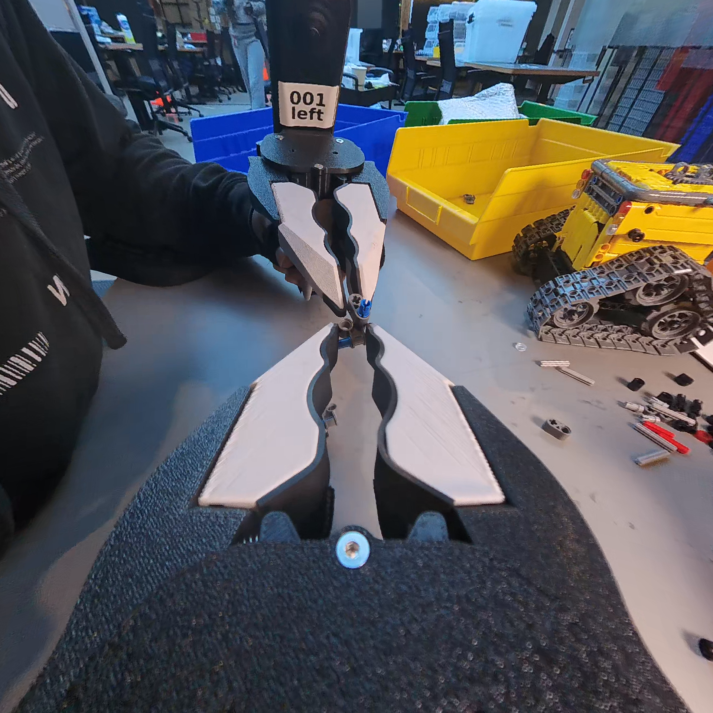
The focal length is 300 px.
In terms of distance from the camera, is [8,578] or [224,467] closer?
[224,467]

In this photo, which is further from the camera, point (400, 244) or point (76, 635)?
point (400, 244)

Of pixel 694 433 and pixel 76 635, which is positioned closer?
pixel 76 635

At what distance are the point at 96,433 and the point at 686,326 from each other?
458 millimetres

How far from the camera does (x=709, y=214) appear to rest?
0.207m

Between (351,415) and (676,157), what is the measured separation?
5380 millimetres

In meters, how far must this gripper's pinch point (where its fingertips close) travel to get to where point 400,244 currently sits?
0.282

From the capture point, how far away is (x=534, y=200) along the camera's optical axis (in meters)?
0.330

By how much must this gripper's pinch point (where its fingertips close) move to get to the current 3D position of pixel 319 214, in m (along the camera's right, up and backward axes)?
(-0.027, 0.090, -0.067)

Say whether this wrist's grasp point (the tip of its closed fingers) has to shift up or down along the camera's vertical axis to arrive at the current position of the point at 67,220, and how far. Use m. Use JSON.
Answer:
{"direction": "up", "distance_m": 0.086}

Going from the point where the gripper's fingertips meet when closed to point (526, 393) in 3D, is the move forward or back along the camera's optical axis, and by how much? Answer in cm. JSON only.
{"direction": "forward", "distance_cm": 7.5}

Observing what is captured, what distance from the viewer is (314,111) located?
20.7 centimetres

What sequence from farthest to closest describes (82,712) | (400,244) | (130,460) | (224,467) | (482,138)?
1. (482,138)
2. (400,244)
3. (130,460)
4. (224,467)
5. (82,712)

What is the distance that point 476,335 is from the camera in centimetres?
27.3

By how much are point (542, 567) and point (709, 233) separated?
0.300 metres

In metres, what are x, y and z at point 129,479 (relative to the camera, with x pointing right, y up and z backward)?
(-0.135, -0.073, -0.178)

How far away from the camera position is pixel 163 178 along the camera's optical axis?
0.946ft

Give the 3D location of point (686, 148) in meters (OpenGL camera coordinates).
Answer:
(3.683, 2.326, -3.343)

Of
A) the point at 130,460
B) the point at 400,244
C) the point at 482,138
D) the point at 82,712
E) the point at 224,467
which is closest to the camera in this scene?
the point at 82,712

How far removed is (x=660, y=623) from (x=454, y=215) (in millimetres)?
353

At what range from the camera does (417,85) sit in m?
3.567

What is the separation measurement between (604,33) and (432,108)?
574.4 cm

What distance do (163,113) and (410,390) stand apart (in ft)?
18.918

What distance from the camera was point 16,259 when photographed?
16.1 cm

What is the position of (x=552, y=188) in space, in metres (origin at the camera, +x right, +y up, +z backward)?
(0.214, 0.184, -0.327)

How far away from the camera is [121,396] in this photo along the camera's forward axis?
0.219 metres

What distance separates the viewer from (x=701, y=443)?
0.200m
